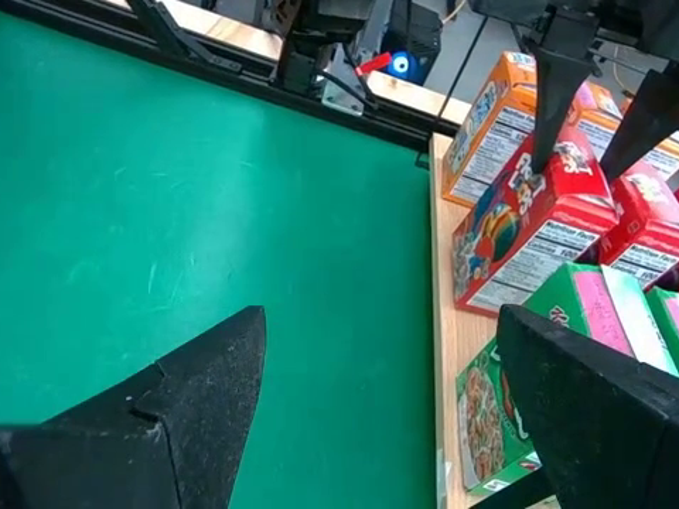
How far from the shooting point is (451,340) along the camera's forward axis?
32.0 cm

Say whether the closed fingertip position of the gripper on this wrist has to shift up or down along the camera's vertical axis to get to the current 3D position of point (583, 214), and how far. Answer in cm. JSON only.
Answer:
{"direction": "up", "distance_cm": 4.1}

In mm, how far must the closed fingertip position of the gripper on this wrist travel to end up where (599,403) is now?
48

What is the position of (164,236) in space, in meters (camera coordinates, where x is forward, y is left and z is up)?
(0.366, 0.138, 0.014)

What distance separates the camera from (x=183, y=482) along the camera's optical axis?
0.065 m

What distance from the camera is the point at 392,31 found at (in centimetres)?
180.4

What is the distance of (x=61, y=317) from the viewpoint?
29.9 centimetres

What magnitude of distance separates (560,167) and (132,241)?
0.998 ft

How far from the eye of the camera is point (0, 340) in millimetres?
279

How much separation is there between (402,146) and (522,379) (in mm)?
489

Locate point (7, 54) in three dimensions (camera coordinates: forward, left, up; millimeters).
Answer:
(459, 330, 199)

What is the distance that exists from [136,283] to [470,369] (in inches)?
9.31

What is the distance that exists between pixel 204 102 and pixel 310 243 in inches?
8.64

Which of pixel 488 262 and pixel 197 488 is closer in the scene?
pixel 197 488

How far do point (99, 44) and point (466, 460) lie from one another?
0.553 m

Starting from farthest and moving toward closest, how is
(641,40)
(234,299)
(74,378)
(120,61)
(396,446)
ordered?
1. (120,61)
2. (234,299)
3. (396,446)
4. (74,378)
5. (641,40)

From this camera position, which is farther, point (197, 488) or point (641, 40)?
point (641, 40)

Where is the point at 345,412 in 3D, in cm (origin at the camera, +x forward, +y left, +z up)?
(31.1, -0.5, -10.6)

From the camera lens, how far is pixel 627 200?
0.283m

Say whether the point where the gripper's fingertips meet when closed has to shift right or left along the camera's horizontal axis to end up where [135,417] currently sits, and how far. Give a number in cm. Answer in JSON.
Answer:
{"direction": "left", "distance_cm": 3.9}

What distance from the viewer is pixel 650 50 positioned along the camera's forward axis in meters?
0.196

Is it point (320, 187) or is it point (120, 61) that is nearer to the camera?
point (320, 187)

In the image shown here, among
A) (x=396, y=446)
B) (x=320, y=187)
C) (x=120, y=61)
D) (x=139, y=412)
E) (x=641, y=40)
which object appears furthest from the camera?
(x=120, y=61)

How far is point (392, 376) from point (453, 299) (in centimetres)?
7.4

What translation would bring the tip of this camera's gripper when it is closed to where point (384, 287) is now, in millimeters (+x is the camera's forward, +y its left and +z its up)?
(286, -25, -11)

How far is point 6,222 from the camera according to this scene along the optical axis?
33.3 cm

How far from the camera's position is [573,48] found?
0.742ft
